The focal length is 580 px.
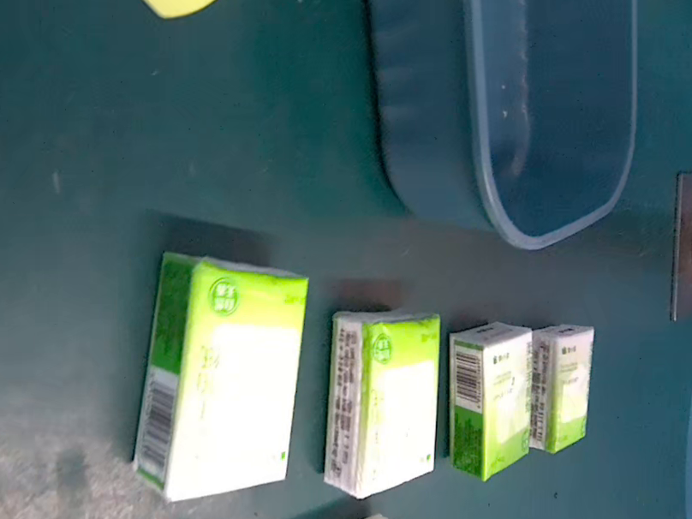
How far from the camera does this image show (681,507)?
28.41 inches

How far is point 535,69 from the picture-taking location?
0.362 metres

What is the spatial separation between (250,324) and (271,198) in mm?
56

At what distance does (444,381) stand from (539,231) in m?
0.106

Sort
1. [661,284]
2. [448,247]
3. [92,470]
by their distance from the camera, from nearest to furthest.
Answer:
[92,470] → [448,247] → [661,284]

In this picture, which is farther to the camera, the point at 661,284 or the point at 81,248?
the point at 661,284

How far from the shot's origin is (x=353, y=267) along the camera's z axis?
0.904 feet

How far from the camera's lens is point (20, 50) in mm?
161

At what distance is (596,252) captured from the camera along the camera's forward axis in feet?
1.567

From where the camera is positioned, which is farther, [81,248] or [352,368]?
[352,368]

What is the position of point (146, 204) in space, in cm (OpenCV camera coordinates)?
(-7.1, -1.8, 19.6)

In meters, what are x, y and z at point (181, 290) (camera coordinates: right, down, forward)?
(-0.056, 0.010, 0.191)

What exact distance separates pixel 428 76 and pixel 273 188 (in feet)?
0.260

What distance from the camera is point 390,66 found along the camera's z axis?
256 mm

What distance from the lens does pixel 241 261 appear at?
9.01 inches

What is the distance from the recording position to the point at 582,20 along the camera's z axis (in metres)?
0.341

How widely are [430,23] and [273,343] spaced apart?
137 mm

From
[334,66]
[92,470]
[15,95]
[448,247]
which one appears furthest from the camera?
[448,247]

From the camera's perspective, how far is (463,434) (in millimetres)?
337

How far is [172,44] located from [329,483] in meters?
0.189

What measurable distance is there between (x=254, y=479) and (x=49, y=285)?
0.315 feet

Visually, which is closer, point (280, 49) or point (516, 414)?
point (280, 49)

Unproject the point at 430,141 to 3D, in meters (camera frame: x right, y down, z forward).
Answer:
(0.035, -0.048, 0.249)
